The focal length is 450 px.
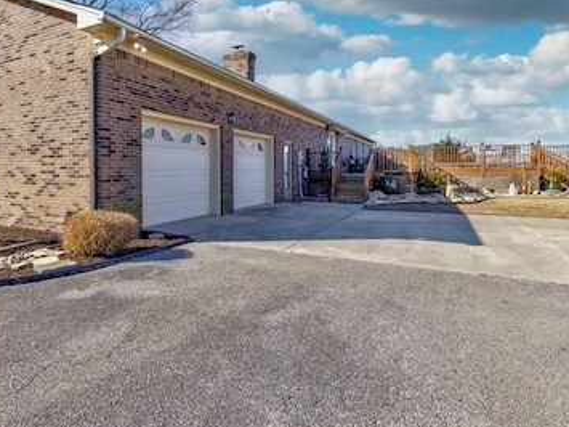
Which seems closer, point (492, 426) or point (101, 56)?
point (492, 426)

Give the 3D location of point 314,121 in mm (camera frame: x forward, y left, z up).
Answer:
(19011, -1151, 3888)

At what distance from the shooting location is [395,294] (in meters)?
5.19

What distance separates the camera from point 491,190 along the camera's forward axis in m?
20.6

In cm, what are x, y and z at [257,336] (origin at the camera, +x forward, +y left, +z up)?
(383, 25, -100)

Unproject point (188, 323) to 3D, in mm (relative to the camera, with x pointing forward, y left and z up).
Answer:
(4013, 877, -968)

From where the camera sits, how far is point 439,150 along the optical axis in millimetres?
21332

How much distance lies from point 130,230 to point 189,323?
309 cm

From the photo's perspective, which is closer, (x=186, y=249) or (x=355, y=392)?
(x=355, y=392)

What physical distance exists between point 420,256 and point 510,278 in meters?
1.37

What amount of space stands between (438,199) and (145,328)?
15.2 meters

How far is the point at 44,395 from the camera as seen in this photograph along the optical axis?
8.94ft

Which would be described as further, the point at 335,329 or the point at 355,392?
the point at 335,329

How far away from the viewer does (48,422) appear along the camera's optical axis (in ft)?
8.05

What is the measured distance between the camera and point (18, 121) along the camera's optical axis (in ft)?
26.6

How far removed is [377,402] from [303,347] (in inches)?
33.0

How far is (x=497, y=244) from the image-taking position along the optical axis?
8.58 m

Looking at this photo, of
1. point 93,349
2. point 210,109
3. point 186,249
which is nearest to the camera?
point 93,349

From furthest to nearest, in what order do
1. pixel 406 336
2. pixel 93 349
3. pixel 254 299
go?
pixel 254 299 > pixel 406 336 > pixel 93 349

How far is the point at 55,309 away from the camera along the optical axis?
4.25 meters

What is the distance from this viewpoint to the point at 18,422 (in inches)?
95.7

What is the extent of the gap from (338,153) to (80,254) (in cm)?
1357

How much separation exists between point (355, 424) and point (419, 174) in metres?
18.5
